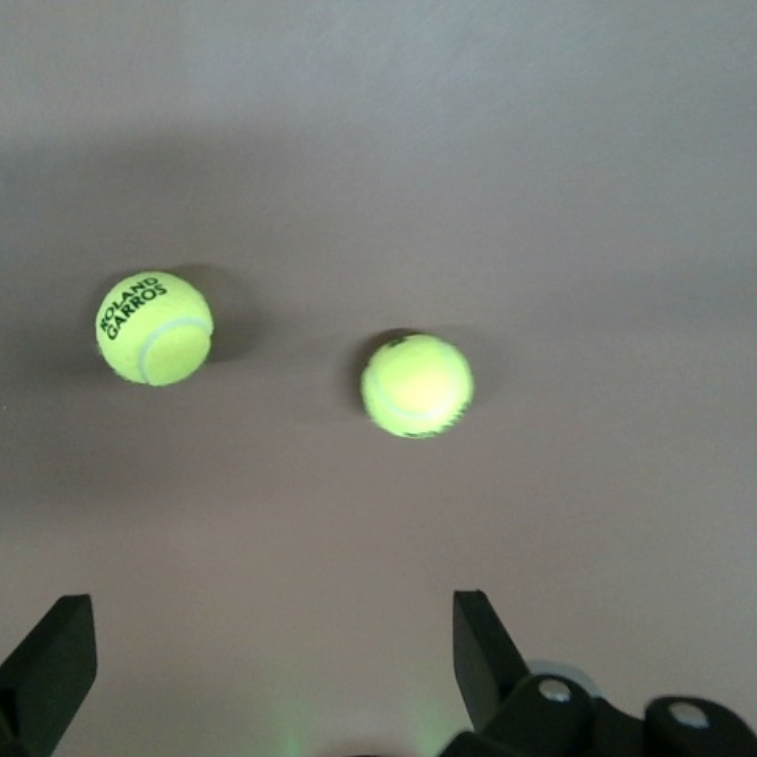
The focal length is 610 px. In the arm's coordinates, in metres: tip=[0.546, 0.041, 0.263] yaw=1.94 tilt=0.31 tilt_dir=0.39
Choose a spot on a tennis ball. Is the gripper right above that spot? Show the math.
Tennis ball: at (155, 319)
Going straight down, the gripper lands at: (289, 309)
Offset right in the image ≈ -0.073 m
Offset up in the image ≈ 0.014 m
Image right, in the arm's axes = (cos(yaw), sin(yaw)) = (cos(1.94), sin(1.94)) = (-0.361, 0.933)
Image up, in the arm's axes = (-sin(yaw), cos(yaw)) = (-0.933, -0.361)
Move = offset right · image right + offset up · image up = -0.073 · (-0.361, 0.933) + 0.014 · (-0.933, -0.361) = (0.013, -0.073) m
Target = tip + move = (0.546, 0.041) + (0.013, -0.073) = (0.559, -0.032) m
Distance to move = √(0.013² + (-0.073)²) = 0.074 m
Lined up (within 0.02 m)? 0.074 ≥ 0.02, so no
